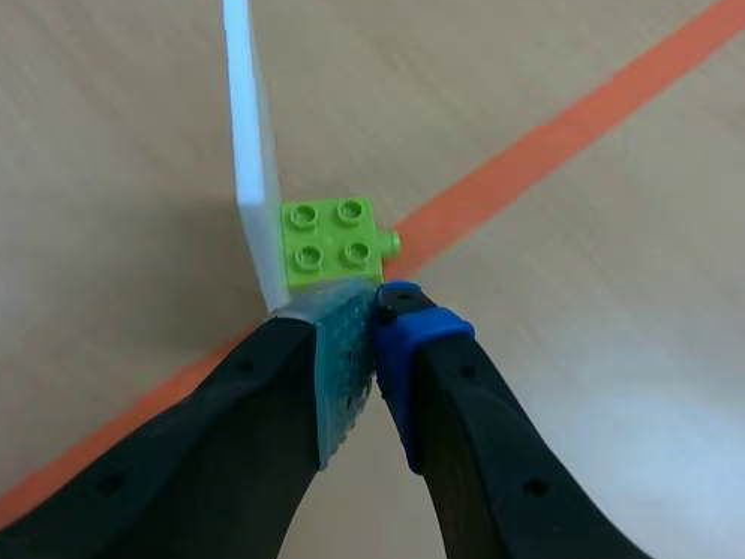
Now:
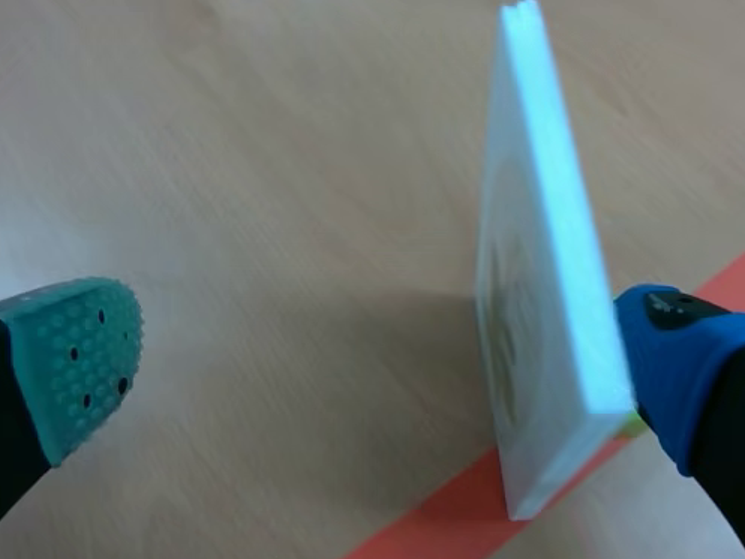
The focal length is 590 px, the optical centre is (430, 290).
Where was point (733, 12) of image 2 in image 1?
out of view
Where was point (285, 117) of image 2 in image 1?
[117, 56]
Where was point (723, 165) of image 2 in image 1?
[461, 112]
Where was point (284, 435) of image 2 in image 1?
[109, 300]
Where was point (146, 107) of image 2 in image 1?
out of view
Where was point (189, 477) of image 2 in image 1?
[28, 333]
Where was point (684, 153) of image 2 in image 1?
[434, 101]
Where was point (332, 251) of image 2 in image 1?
[154, 164]
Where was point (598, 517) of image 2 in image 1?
hidden
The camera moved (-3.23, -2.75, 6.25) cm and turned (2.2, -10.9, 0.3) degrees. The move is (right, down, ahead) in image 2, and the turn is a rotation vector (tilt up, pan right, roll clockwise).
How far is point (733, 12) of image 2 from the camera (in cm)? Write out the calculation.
Match in image 1: out of view, so can't triangulate
Depth by eye ~ 21.1 cm
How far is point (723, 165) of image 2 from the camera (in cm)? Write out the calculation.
Match in image 1: (461, 112)
Lens distortion: small
Corrected for the turn = (461, 112) rotated by (-2.2, 10.9, -0.3) degrees = (574, 131)
Disparity in x = 574 - 723 = -149 px
Pixels from centre = 574 - 430 = 144 px
Depth = (focal length * move right - pixels from centre * move ahead) / disparity = (590 * (-3.23) - 144 * 6.25) / (-149) = (-1905.7 - 900) / (-149) = -2805.7 / (-149) = 18.8 cm
